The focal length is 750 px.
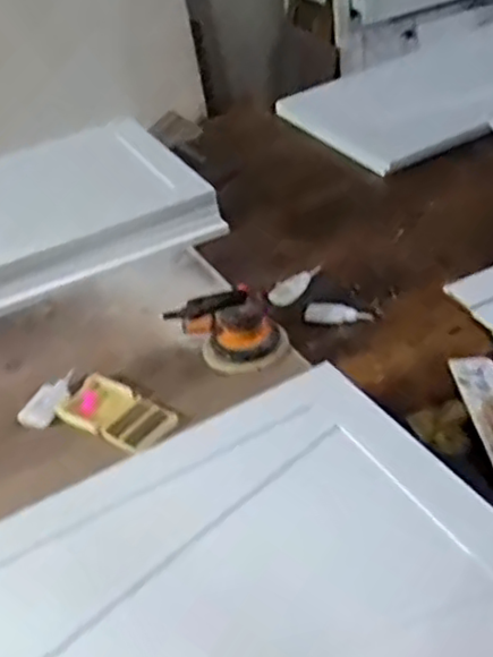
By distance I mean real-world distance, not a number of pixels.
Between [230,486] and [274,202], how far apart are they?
2.201 feet

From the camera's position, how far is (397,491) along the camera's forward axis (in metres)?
0.707

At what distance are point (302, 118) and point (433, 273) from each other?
0.713m

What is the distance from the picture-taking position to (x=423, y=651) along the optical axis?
0.633 m

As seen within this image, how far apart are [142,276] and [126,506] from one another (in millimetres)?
567

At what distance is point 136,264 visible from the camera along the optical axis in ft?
4.101

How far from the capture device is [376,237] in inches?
48.43

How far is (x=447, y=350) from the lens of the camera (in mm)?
1030

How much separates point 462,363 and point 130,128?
93.4 centimetres

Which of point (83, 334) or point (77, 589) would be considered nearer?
point (77, 589)

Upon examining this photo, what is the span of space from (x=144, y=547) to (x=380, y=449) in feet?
0.842

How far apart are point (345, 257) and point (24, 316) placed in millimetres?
539

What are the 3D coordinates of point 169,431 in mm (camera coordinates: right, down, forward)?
(-98, 132, 957)

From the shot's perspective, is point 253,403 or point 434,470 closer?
point 434,470

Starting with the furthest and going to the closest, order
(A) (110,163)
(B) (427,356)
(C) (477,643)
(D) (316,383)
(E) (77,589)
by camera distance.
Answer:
1. (A) (110,163)
2. (B) (427,356)
3. (D) (316,383)
4. (E) (77,589)
5. (C) (477,643)

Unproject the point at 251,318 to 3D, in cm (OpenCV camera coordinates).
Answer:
(0.7, -1.3, 102.0)

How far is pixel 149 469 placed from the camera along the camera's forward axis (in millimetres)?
787

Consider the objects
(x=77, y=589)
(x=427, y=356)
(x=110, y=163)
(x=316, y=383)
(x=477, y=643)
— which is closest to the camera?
(x=477, y=643)

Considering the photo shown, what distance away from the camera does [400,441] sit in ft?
2.499

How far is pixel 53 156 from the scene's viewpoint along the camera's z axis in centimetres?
154.7

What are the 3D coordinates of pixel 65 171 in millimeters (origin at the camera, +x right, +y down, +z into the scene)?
(-353, -306, 1505)

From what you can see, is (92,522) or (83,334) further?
(83,334)

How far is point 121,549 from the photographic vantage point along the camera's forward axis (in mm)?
729
